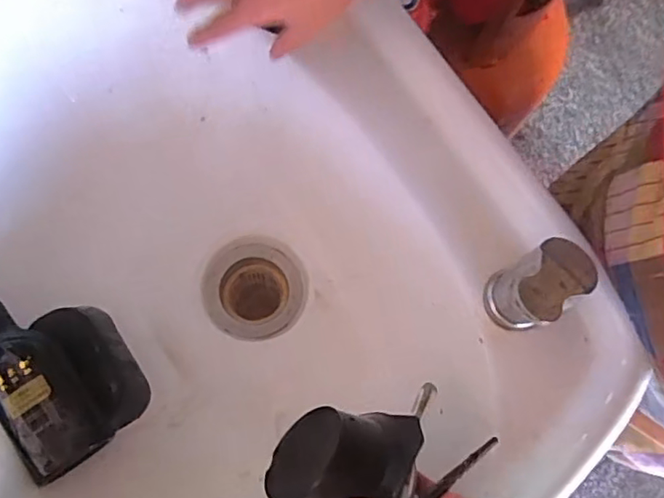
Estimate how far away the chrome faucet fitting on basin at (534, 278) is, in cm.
40.7
